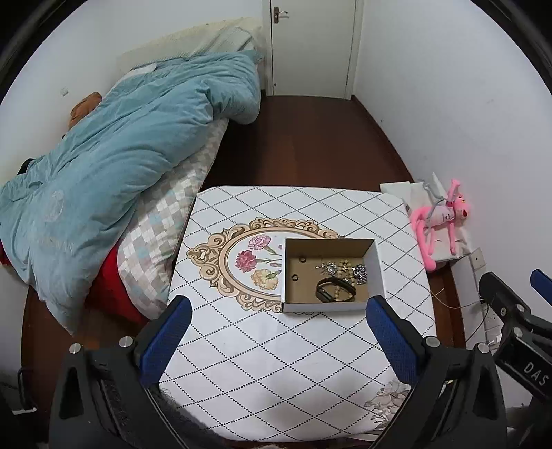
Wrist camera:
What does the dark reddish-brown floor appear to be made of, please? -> It appears to be made of wood or a wood-look laminate.
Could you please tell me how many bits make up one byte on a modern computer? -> Eight bits
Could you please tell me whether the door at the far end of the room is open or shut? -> The door is shut.
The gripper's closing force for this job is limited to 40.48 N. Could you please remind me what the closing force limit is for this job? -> The closing force limit is 40.48 N.
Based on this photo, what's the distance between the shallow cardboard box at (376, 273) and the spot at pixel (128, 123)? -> I get 785 mm.
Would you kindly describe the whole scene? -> This is a small bedroom seen from above, with a bed under rumpled blue bedding on the left and a white door at the far end. In the middle is a white surface with a diamond grid and a floral design, holding an open box with a few small items inside. A pink toy sits near the right wall, and black gripper parts show at the edges of the picture.
